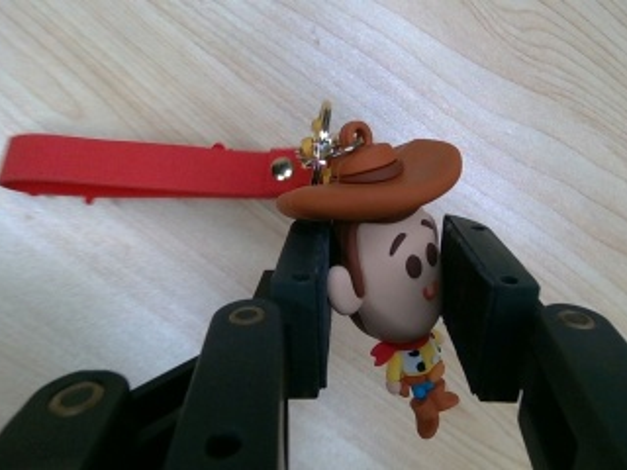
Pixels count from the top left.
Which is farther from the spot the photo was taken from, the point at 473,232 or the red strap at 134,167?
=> the red strap at 134,167
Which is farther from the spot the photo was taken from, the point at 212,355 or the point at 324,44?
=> the point at 324,44
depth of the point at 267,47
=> 6.6 inches
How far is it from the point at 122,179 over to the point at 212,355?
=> 4.5 inches
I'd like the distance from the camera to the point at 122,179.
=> 6.2 inches
